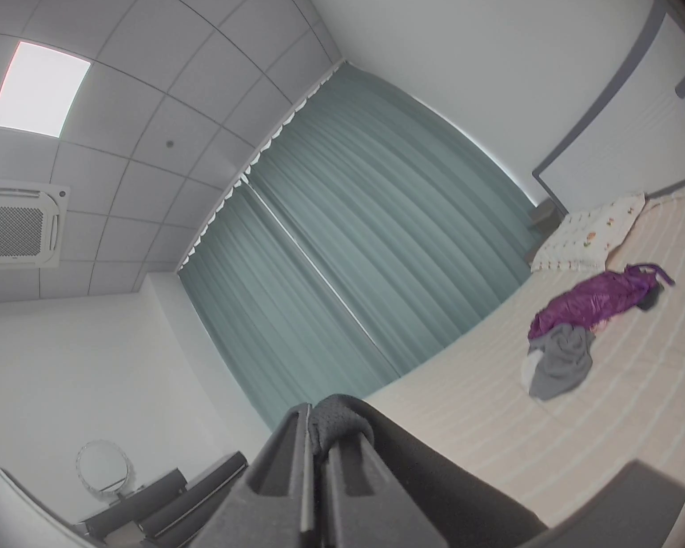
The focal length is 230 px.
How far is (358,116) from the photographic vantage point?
1912 mm

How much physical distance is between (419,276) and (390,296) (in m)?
0.271

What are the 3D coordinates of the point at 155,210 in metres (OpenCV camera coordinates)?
(-1.845, -0.678, 1.819)

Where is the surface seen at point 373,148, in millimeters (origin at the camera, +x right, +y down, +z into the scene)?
(287, -1086, 1876)

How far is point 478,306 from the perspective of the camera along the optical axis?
1621mm

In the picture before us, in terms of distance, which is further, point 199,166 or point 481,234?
point 199,166

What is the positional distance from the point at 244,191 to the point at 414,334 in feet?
7.242

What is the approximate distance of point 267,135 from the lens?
85.19 inches

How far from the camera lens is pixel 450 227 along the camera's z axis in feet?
5.570

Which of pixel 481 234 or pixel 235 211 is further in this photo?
pixel 235 211

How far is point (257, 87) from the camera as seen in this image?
1643 mm

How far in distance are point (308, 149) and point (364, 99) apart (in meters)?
0.722

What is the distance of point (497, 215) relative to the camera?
158.9cm

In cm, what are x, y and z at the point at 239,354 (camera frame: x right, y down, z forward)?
(-115.3, 91.3, 234.2)

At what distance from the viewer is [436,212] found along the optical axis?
5.670 feet

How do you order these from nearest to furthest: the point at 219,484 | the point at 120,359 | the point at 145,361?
1. the point at 219,484
2. the point at 120,359
3. the point at 145,361

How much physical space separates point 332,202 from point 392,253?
2.237 ft

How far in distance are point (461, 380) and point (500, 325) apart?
0.393 meters

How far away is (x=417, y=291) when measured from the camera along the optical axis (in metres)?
1.768

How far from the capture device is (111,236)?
1582 millimetres

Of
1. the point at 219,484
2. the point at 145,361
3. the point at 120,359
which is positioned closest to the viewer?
the point at 219,484

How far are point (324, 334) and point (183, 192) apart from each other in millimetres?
2004
